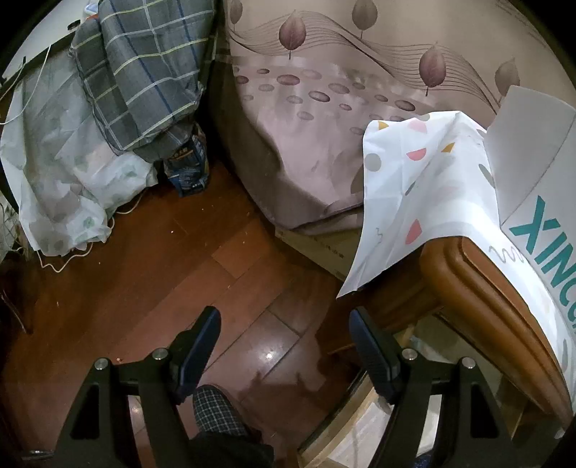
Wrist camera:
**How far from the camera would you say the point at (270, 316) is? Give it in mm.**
544

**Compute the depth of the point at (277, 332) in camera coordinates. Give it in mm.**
524

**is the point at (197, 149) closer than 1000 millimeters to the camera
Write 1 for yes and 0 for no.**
1

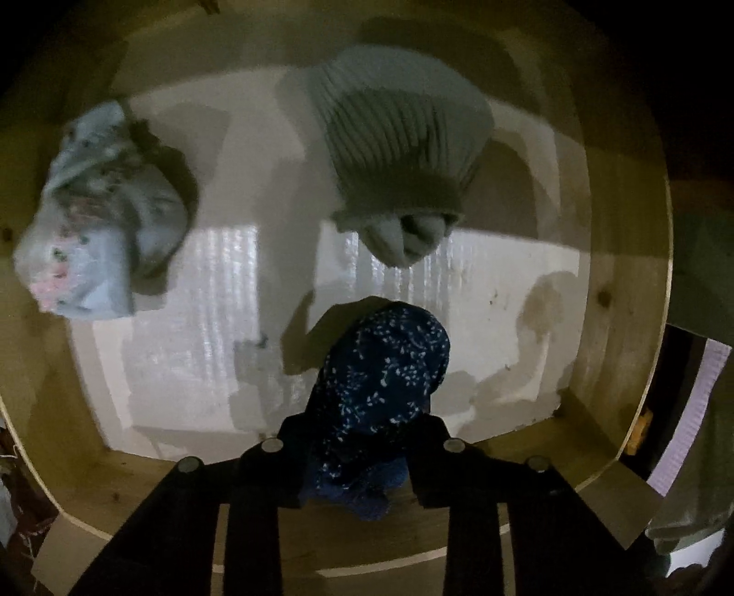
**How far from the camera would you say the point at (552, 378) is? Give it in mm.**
163

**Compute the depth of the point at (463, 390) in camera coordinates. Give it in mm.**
148

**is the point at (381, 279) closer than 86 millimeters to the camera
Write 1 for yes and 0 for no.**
0

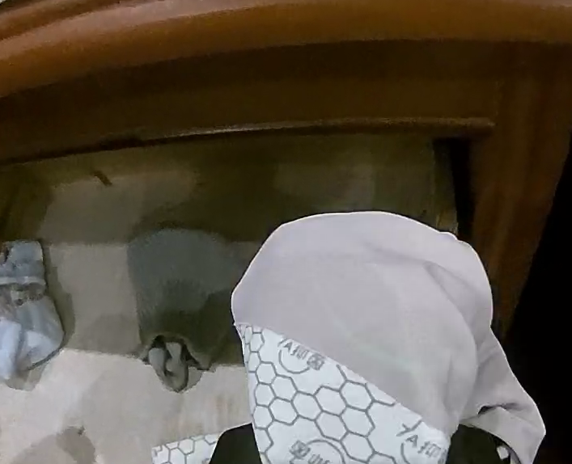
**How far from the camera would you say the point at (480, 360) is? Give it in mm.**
105

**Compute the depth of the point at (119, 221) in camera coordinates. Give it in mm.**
370

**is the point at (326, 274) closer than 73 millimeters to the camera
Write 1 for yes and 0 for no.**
0

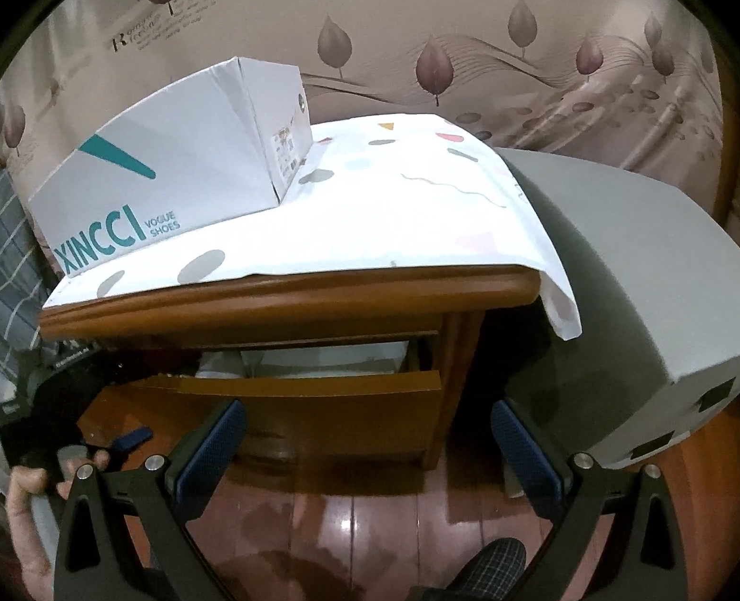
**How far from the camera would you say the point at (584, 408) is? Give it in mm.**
180

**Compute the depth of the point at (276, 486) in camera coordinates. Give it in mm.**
473

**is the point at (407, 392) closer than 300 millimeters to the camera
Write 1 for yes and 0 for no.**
1

